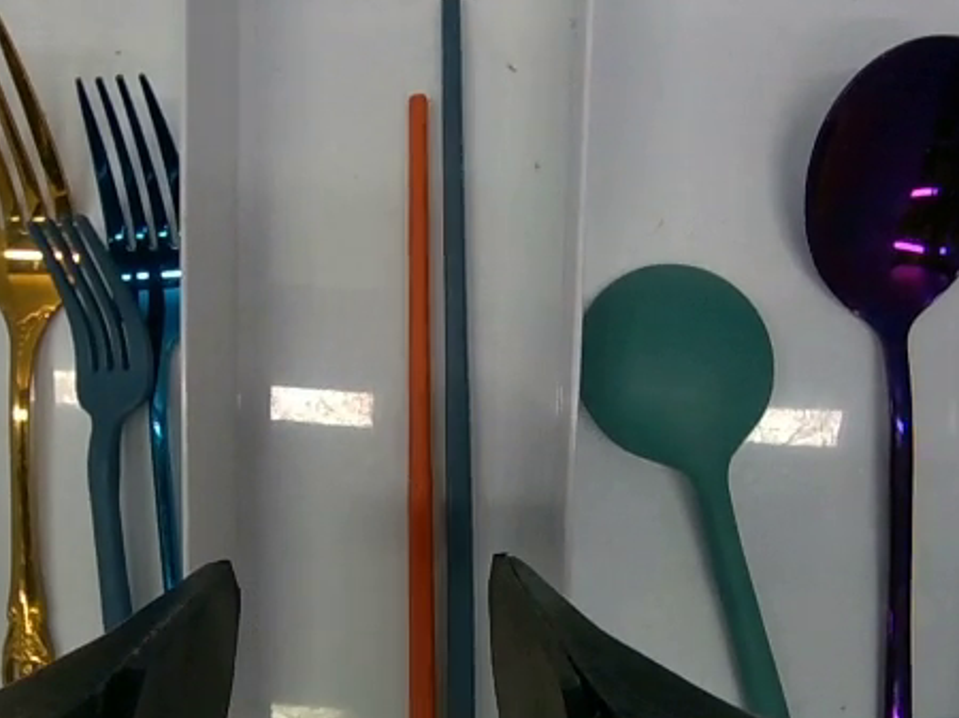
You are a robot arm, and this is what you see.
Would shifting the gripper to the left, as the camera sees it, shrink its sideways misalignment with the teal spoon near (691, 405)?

no

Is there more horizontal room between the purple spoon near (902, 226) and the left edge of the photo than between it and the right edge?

yes

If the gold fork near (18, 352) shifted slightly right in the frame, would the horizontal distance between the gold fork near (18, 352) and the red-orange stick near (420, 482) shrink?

yes

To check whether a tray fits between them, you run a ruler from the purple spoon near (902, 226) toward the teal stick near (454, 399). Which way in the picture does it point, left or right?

left

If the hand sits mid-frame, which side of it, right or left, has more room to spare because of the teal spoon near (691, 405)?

left

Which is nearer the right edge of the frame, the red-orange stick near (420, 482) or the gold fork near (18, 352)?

the red-orange stick

